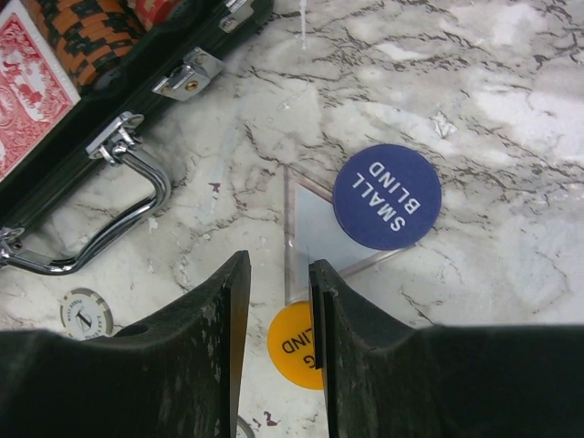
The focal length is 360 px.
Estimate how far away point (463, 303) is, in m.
0.166
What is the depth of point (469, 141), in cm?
15.4
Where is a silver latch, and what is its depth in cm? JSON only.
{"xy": [199, 67], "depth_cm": 15.4}
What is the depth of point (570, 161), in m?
0.145
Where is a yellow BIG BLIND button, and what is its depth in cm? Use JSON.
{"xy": [290, 347], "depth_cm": 19.1}
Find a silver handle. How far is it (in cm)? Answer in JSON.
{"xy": [116, 146], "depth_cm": 16.6}
